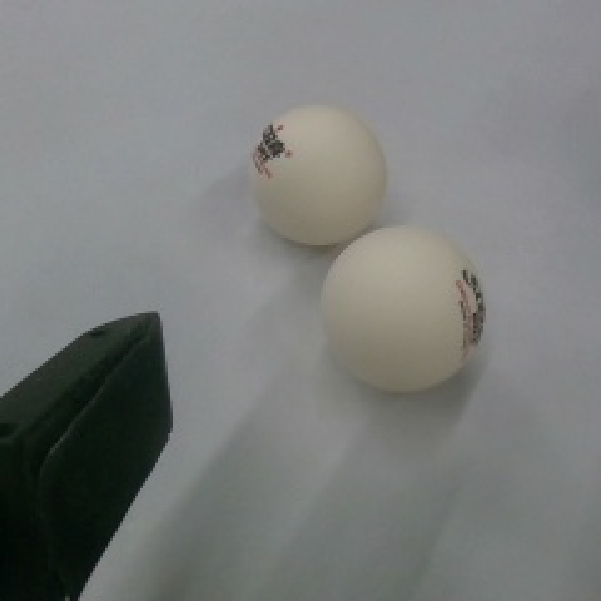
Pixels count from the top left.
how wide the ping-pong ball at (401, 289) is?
1.5 inches
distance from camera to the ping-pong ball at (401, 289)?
4.6 inches
